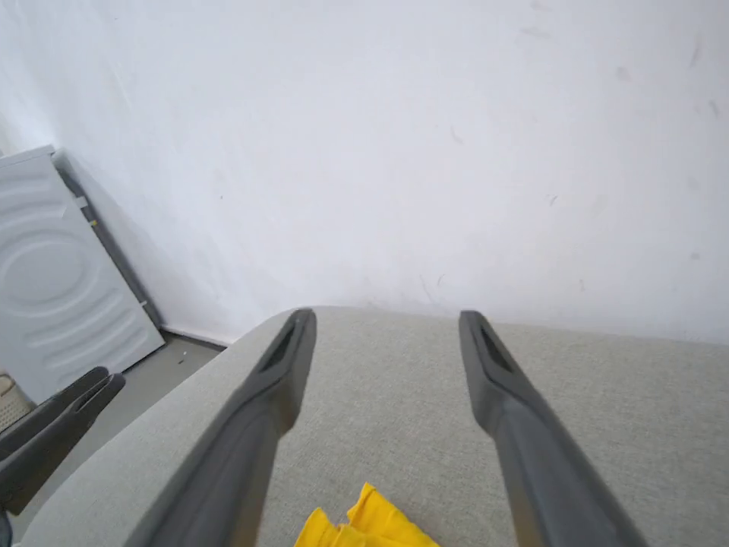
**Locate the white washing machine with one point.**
x=24, y=266

